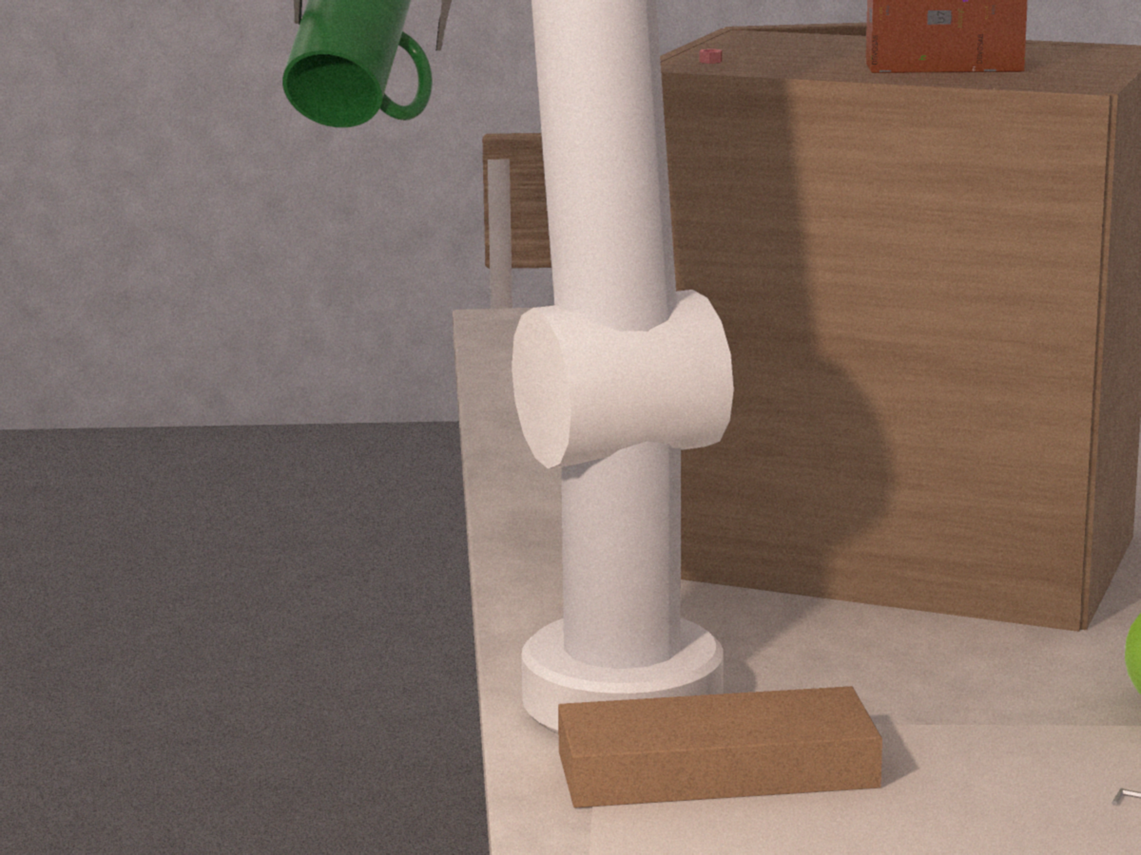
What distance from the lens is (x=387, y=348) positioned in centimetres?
468.7

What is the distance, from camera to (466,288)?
183.23 inches

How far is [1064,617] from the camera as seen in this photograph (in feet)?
4.680

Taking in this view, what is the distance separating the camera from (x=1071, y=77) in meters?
1.388

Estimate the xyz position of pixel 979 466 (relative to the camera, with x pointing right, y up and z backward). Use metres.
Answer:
(0.240, -0.023, -1.419)

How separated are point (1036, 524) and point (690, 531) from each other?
0.709ft

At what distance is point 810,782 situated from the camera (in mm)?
1224

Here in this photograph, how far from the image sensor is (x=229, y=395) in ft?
15.446

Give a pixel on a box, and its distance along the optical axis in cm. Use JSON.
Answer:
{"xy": [718, 746], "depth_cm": 121.4}

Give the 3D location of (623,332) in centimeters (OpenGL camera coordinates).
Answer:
(2.7, 4.9, -123.9)

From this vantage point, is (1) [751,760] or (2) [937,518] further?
(2) [937,518]

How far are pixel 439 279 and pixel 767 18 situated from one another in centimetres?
79.6

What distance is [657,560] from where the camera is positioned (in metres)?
1.280

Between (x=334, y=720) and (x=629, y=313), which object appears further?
(x=334, y=720)

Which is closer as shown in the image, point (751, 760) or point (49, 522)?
point (751, 760)

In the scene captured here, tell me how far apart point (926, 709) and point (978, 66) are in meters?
0.376

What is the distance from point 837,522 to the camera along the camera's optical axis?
4.800 feet

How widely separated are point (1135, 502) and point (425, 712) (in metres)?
1.915

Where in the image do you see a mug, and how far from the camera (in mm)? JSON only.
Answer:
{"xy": [344, 81], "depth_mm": 1632}
